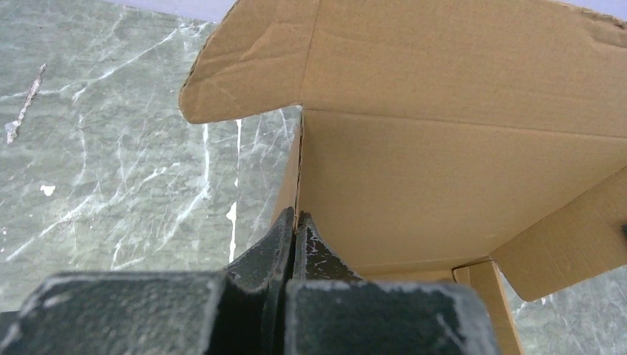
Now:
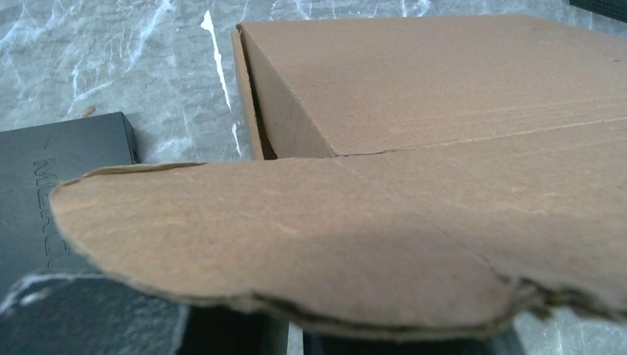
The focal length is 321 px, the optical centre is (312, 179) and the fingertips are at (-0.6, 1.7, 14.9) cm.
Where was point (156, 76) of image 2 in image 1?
[179, 257]
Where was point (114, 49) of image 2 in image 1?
[153, 228]
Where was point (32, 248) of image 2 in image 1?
out of view
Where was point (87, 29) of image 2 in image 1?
[138, 208]
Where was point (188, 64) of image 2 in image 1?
[207, 250]
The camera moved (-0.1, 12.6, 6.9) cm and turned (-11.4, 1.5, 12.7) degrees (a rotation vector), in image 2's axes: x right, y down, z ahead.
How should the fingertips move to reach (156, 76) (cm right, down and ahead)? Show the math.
In image 1: (179, 257)
Lens distortion: small
Without the rotation = (179, 257) rotated by (11.4, -1.5, -12.7) degrees = (187, 220)
Parallax in y = 220 − 76 = 144 px
Pixels from centre = 220 − 179 = 41 px
Depth = (focal length × move down − pixels from centre × move ahead) / parallax = (321 × 12.6 − 41 × 6.9) / 144 = (4044.6 − 282.9) / 144 = 3761.7 / 144 = 26.1 cm
Right of the camera ≈ -12.9 cm
Down from the camera ≈ -8.5 cm
From the fingertips = (right, down, depth) − fingertips = (-12.9, -8.5, 26.1) − (-0.6, 1.7, 14.9) = (-12.3, -10.2, 11.2) cm
Between the fingers? no
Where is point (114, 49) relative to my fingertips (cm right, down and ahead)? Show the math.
In image 1: (153, 228)
Lens distortion: small
Without the rotation = (153, 228) rotated by (11.4, -1.5, -12.7) degrees = (154, 199)
Parallax in y = 199 − 49 = 150 px
Pixels from centre = 199 − 179 = 20 px
Depth = (focal length × move down − pixels from centre × move ahead) / parallax = (321 × 12.6 − 20 × 6.9) / 150 = (4044.6 − 138) / 150 = 3906.6 / 150 = 26.0 cm
Right of the camera ≈ -16.3 cm
Down from the camera ≈ -10.7 cm
From the fingertips = (right, down, depth) − fingertips = (-16.3, -10.7, 26.0) − (-0.6, 1.7, 14.9) = (-15.7, -12.4, 11.1) cm
Between the fingers? no
